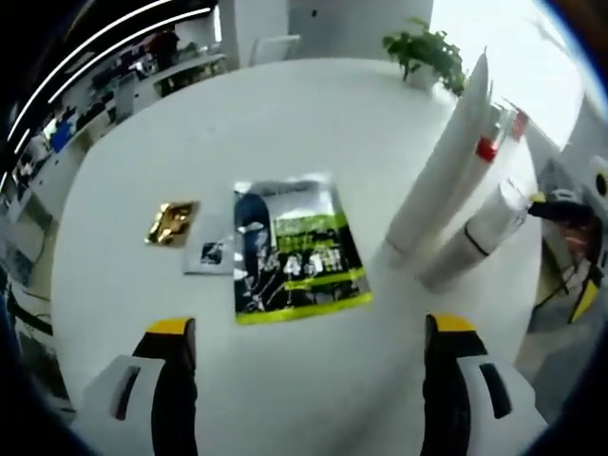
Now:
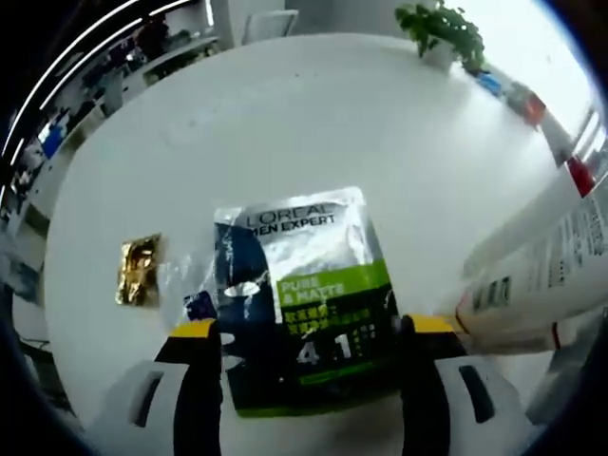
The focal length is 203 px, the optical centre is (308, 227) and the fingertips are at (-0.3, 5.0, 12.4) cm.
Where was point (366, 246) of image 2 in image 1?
[332, 205]
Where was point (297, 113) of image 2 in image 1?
[295, 124]
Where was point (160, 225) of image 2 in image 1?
[188, 193]
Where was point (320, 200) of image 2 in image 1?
[304, 178]
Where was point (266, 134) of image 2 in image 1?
[270, 138]
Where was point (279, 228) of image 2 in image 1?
[277, 193]
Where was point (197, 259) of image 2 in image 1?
[220, 214]
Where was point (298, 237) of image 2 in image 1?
[289, 197]
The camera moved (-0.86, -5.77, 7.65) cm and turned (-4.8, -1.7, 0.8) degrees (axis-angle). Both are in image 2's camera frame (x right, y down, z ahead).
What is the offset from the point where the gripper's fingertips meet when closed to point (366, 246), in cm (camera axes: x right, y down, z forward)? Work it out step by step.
In image 1: (332, 205)
Lens distortion: small
Corrected for the turn = (332, 205) rotated by (4.8, 1.7, -0.8) degrees = (338, 187)
Parallax in y = 187 - 246 = -59 px
Pixels from centre = 187 - 227 = -40 px
Depth = (focal length * move down - pixels from centre * move ahead) / parallax = (203 * (-5.77) - (-40) * 7.65) / (-59) = (-1171.31 - (-306)) / (-59) = -865.31 / (-59) = 14.7 cm
Right of the camera = (x - centre x) * depth / focal length = (366 - 308) * 14.7 / 203 = 4.2 cm
Down from the camera = (y - centre y) * depth / focal length = (246 - 227) * 14.7 / 203 = 1.4 cm
Offset = (right, down, depth) - fingertips = (4.2, 1.4, 14.7) - (-0.3, 5.0, 12.4) = (4.5, -3.6, 2.3) cm
If I closed now, would that point be between the fingertips? no
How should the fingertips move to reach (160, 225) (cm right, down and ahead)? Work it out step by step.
In image 1: (188, 193)
Lens distortion: too large to triangulate
Depth ≈ 15.3 cm
Right of the camera ≈ -14.0 cm
Down from the camera ≈ -0.2 cm
Offset = (right, down, depth) - fingertips = (-14.0, -0.2, 15.3) - (-0.3, 5.0, 12.4) = (-13.7, -5.2, 2.9) cm
If I closed now, would that point be between the fingertips? no
